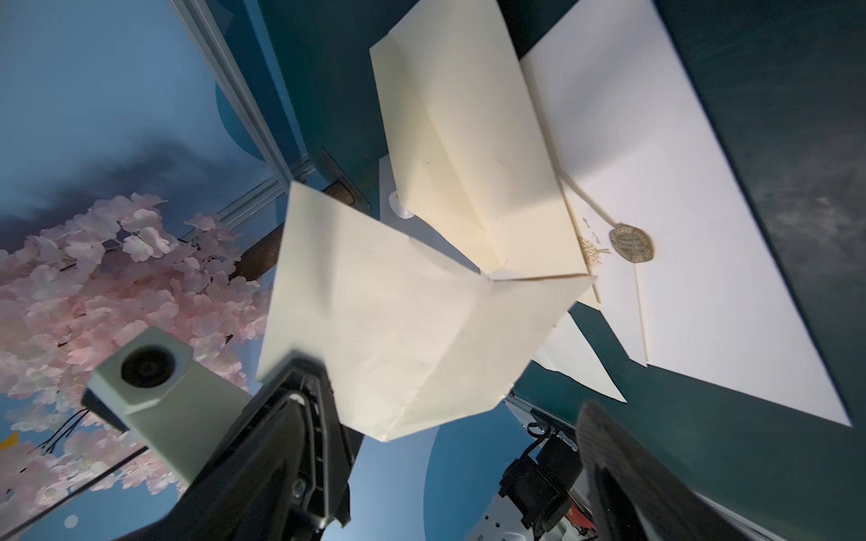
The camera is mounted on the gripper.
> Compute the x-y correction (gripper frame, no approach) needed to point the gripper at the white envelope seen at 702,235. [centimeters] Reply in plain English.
To face the white envelope seen at 702,235 head-on, the hand should translate 12.4 centimetres to the right and 3.1 centimetres up.
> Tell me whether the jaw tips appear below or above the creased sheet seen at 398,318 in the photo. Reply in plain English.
In the photo, the jaw tips are below the creased sheet seen at 398,318.
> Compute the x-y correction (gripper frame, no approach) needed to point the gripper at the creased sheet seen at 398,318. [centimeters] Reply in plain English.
To face the creased sheet seen at 398,318 head-on, the hand should translate 1.3 centimetres to the left and 2.1 centimetres up.
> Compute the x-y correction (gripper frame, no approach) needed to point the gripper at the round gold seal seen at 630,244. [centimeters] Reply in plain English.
To face the round gold seal seen at 630,244 head-on, the hand should translate 11.2 centimetres to the right and 1.4 centimetres up.
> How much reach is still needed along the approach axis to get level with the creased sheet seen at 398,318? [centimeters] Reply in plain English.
The approach-axis offset between the TCP and the creased sheet seen at 398,318 is 2.3 centimetres.
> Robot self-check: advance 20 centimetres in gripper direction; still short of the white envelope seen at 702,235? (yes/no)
No.
